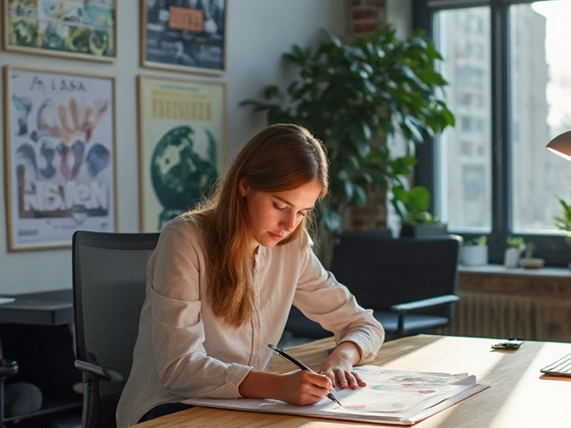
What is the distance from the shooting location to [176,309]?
6.39ft

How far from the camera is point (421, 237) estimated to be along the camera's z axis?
4.63 metres

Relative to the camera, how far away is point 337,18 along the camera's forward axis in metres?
5.43

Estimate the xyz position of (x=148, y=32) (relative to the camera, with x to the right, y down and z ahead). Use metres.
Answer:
(-0.62, -0.82, 4.39)

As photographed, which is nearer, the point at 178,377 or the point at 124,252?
the point at 178,377

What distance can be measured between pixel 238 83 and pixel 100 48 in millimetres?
852

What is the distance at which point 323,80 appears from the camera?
4.78m

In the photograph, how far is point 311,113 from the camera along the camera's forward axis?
4703 millimetres

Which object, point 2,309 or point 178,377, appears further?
point 2,309

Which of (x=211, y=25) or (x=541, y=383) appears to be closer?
(x=541, y=383)

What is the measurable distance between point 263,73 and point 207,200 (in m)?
2.70

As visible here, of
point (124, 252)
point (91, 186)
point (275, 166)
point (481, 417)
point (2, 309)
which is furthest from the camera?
point (91, 186)

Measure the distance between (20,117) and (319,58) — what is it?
1.73m

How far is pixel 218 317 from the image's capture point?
209 centimetres

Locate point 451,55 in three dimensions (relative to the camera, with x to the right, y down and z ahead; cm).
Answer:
(94, -91, 543)

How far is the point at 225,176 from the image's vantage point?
2133 mm

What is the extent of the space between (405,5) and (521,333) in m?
1.97

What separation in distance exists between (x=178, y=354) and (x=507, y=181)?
3.62m

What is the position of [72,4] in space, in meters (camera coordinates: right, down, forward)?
(-0.89, -0.87, 4.09)

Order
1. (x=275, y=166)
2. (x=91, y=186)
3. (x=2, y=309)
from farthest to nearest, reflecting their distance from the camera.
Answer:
(x=91, y=186) > (x=2, y=309) > (x=275, y=166)

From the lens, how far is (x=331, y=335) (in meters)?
4.01

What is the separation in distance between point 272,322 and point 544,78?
3279 mm

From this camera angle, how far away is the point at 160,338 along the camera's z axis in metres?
1.93
